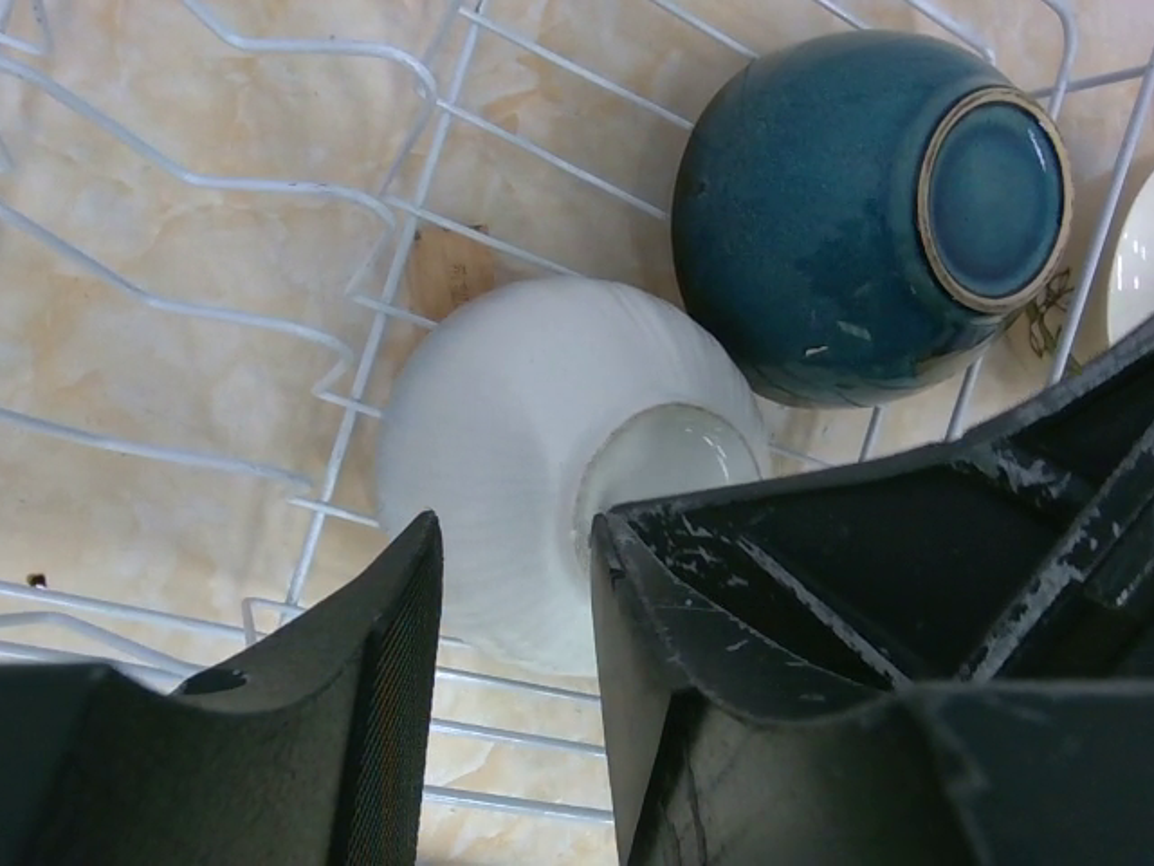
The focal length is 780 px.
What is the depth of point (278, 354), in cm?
24.0
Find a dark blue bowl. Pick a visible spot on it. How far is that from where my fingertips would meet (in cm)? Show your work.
Where the fingertips would meet: pixel (517, 534), depth: about 14.9 cm
Dark blue bowl: pixel (873, 184), depth: about 20.6 cm
Forward = object depth - fingertip depth = 20.6 - 14.9 = 5.7 cm
Right of the fingertips: about 9.4 cm
Down from the fingertips: about -8.5 cm
Total distance = sqrt(forward^2 + right^2 + down^2) = sqrt(5.7^2 + 9.4^2 + (-8.5)^2) = 13.9 cm
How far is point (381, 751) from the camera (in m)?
0.082
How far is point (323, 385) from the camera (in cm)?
24.4
